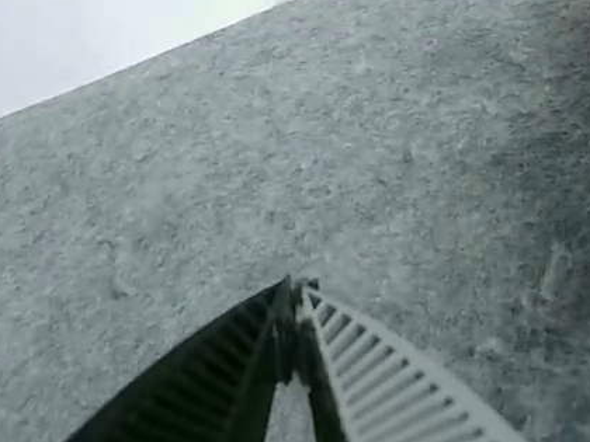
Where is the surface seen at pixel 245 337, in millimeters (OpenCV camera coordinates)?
(-9, 21, 116)

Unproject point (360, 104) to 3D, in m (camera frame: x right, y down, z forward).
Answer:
(0.034, -0.061, 0.326)

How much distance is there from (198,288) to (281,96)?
132mm

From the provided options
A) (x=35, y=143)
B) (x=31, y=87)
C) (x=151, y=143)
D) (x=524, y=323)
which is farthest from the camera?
(x=31, y=87)

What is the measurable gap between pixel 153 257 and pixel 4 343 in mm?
74

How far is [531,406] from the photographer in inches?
7.54

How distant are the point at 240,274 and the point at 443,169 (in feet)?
0.324

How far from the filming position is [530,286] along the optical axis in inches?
8.61

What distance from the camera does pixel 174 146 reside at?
357 millimetres

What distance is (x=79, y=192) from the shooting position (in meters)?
0.358

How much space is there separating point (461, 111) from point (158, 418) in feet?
0.778

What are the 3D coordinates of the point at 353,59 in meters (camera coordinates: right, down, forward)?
(0.033, -0.092, 0.357)

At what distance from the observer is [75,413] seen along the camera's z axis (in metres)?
0.252

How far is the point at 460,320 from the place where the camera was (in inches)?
8.65

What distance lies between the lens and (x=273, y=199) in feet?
0.976

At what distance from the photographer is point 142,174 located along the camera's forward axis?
34.9 centimetres

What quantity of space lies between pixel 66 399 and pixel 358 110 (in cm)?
18.8

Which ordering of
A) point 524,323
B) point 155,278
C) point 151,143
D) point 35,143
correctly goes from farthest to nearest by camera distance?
point 35,143 > point 151,143 > point 155,278 > point 524,323

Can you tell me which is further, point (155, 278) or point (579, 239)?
point (155, 278)

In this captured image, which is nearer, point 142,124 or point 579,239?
point 579,239

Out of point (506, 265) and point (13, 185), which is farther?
point (13, 185)

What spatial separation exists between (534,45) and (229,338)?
25.9cm

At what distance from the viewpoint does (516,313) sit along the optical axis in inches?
8.41
